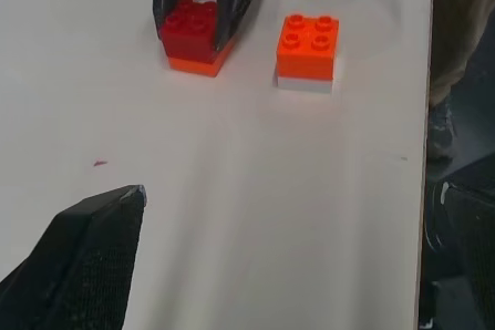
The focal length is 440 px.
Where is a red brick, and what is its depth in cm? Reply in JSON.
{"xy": [191, 23], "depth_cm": 24.3}
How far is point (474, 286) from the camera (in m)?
0.089
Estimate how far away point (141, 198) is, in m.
0.103
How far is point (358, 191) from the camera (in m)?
0.211
